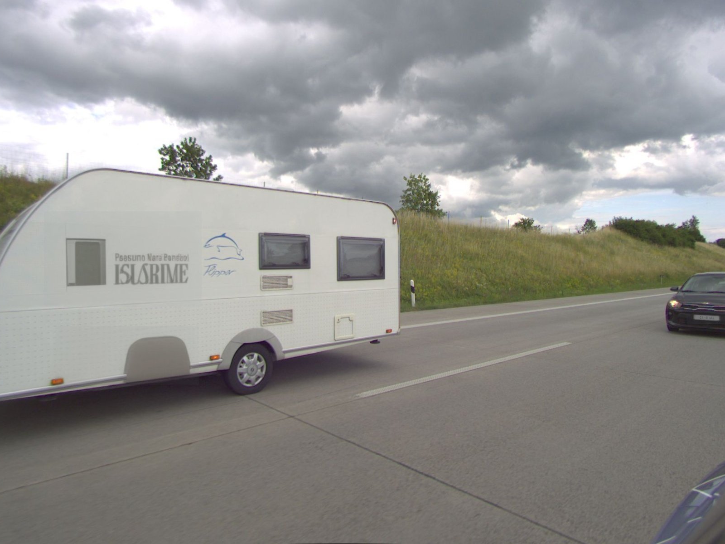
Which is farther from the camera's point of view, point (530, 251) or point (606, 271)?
point (606, 271)

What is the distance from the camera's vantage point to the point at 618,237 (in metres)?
71.8

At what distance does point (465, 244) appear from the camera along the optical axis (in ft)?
109

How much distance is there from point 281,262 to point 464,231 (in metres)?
32.4

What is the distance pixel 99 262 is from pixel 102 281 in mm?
172

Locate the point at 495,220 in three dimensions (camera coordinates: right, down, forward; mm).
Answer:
(12998, -4919, 44707)

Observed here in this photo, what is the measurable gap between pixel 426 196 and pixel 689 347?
125 feet

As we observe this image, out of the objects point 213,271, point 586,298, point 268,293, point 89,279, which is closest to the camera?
point 89,279

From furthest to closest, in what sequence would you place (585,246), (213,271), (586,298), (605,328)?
(585,246)
(586,298)
(605,328)
(213,271)

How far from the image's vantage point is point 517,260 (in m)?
34.5

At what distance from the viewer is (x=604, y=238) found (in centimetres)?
6499

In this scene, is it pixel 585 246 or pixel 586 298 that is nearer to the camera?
pixel 586 298

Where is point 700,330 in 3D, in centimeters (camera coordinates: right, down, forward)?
(819, 136, 1126)

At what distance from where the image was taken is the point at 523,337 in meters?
9.77

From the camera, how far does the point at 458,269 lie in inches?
1111

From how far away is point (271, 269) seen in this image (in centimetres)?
555

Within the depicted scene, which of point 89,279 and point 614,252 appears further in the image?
point 614,252

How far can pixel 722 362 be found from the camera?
24.2 ft

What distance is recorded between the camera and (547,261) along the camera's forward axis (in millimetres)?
38793

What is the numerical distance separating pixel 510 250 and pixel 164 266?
35499 millimetres

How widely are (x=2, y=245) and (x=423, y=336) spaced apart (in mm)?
7664

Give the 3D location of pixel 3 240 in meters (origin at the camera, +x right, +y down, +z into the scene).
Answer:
(-3.52, -0.30, 4.29)

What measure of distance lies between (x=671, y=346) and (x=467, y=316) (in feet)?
19.8
